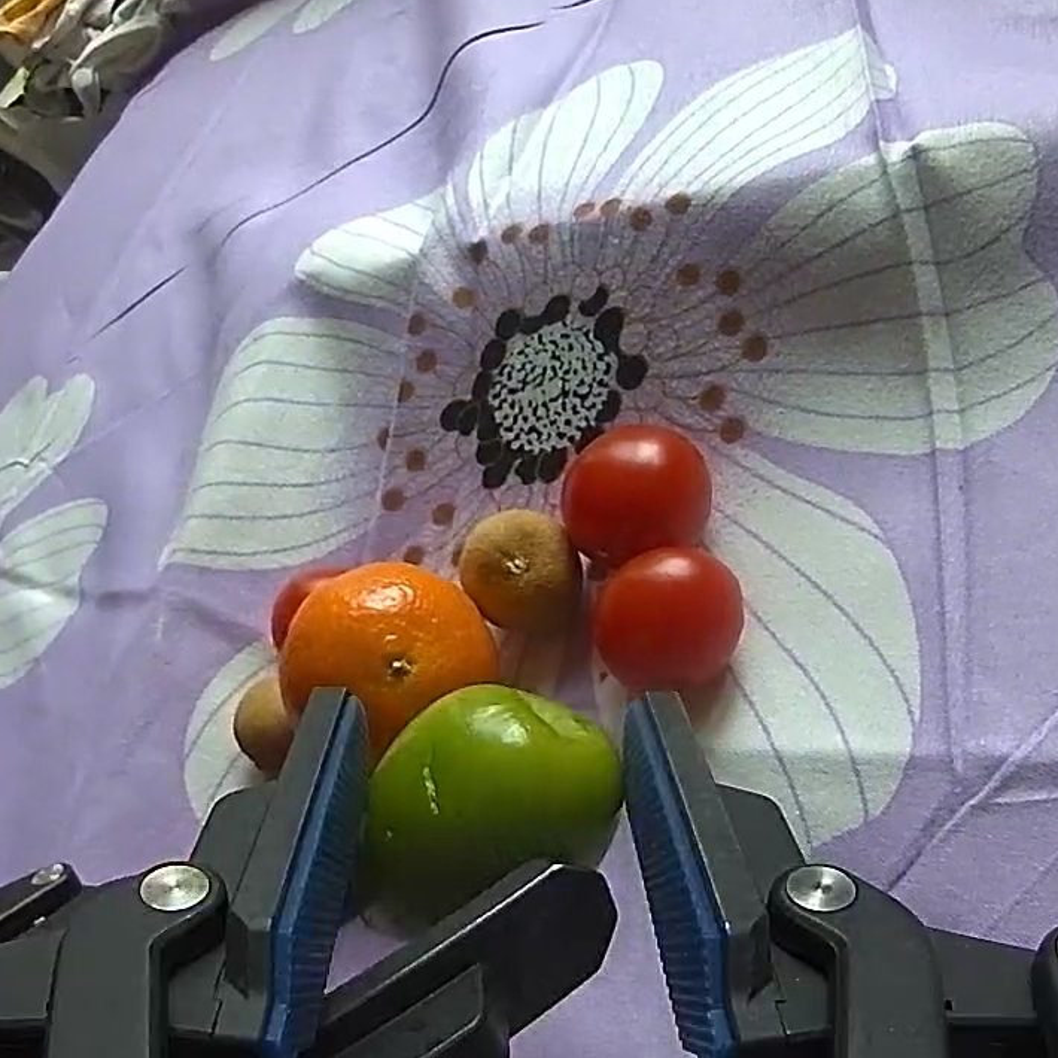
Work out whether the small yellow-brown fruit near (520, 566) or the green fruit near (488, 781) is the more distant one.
small yellow-brown fruit
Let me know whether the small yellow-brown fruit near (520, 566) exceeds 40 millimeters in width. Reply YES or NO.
NO.
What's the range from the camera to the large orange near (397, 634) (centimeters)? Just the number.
16.9
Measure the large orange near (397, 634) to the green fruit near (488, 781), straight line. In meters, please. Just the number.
0.054
